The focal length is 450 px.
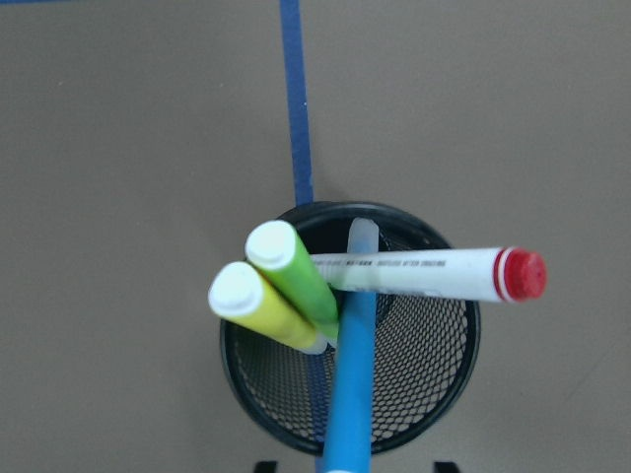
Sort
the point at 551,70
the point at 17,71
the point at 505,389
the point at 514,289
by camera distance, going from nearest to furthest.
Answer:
1. the point at 514,289
2. the point at 17,71
3. the point at 551,70
4. the point at 505,389

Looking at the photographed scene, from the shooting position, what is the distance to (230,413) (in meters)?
0.26

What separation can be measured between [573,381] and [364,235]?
17.9cm

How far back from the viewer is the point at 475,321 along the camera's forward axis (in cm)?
15.9

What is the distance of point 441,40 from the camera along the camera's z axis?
0.791 feet

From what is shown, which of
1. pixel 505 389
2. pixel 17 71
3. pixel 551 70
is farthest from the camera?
pixel 505 389

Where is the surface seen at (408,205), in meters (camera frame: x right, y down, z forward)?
(0.051, -0.016, 0.250)

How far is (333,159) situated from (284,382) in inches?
4.61

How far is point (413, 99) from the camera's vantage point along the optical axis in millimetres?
244

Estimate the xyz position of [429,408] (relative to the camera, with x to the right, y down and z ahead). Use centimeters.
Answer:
(4.2, 6.4, 16.8)

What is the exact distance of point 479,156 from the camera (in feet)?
0.82

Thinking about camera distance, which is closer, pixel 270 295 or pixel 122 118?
pixel 270 295

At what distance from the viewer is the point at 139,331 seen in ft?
0.81

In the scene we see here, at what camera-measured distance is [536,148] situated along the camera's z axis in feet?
0.83

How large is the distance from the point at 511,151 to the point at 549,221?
0.05 metres

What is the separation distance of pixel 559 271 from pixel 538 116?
8.9 cm

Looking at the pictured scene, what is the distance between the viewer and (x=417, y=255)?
0.498ft

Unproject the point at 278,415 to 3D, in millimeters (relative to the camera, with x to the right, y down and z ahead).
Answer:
(-14, 66, 167)

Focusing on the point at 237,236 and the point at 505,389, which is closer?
the point at 237,236

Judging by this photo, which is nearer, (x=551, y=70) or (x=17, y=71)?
(x=17, y=71)

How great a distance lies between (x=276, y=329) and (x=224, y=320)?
0.059ft

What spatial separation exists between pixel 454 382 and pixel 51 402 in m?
0.21

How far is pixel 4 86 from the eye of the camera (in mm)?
226
